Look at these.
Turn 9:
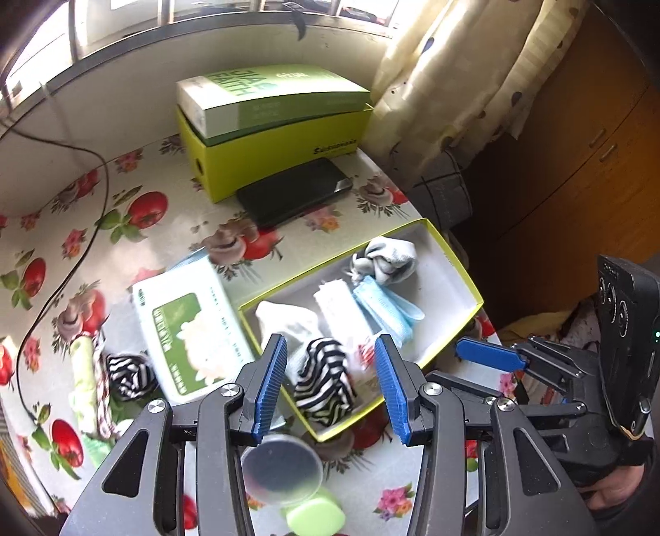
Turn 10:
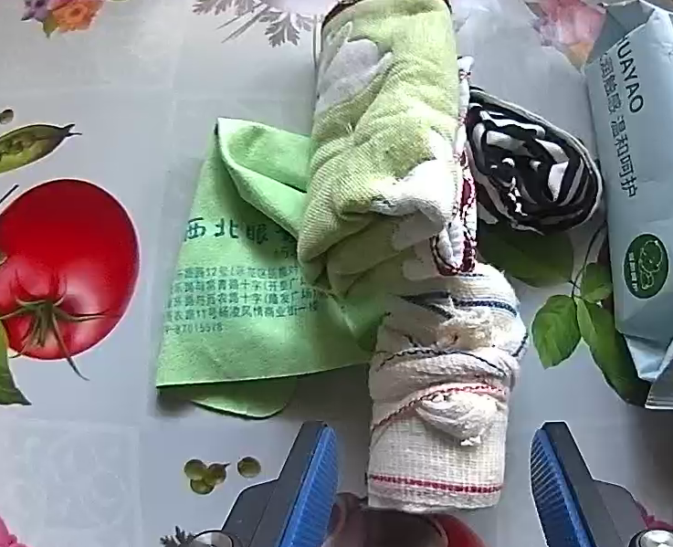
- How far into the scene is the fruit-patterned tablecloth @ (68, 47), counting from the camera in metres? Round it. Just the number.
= 0.22
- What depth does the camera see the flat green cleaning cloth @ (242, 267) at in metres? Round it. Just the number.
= 0.19
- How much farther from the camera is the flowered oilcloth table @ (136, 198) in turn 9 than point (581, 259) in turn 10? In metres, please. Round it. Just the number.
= 0.07
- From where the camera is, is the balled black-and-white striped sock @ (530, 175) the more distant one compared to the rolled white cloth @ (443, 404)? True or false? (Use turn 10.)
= True
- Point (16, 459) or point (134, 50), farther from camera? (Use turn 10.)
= point (134, 50)
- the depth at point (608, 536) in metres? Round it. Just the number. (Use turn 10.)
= 0.07
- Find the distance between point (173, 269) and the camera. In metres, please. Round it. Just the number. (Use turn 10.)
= 0.20
